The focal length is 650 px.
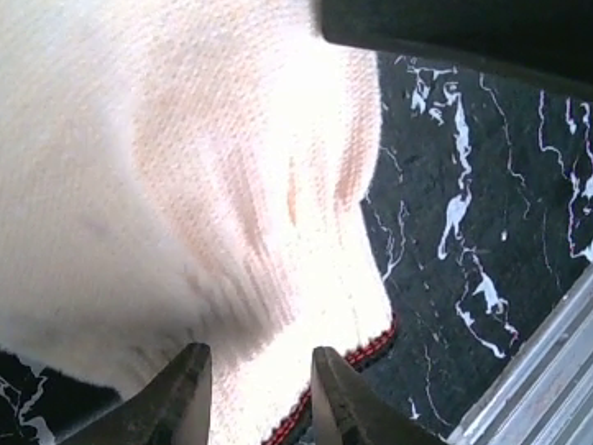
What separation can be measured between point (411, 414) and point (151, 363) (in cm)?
10.8

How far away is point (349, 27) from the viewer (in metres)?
0.141

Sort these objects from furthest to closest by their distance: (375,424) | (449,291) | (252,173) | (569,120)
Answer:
(569,120)
(449,291)
(252,173)
(375,424)

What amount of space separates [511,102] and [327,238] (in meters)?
0.089

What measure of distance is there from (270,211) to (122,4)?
53 millimetres

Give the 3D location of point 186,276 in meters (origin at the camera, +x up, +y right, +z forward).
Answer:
(-0.012, -0.023, 0.136)

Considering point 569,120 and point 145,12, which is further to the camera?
point 569,120

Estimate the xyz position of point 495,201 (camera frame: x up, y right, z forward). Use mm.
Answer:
(7, 65, 217)

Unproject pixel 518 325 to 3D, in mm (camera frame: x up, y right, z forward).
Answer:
(-39, 84, 245)

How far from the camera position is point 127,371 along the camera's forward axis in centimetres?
13.9

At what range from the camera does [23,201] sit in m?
0.114

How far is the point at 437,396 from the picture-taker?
22.2cm

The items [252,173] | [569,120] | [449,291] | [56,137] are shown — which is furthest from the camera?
[569,120]

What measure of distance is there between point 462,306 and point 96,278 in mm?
135

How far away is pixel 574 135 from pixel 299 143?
13.3cm

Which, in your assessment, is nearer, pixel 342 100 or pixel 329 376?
pixel 329 376

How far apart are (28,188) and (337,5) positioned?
73 millimetres

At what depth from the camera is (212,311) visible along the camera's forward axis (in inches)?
5.63

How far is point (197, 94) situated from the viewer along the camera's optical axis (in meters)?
0.131

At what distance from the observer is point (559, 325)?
0.871ft

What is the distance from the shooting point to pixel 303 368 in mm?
163

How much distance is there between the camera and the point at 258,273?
0.146 meters

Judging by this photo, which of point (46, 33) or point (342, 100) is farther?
point (342, 100)
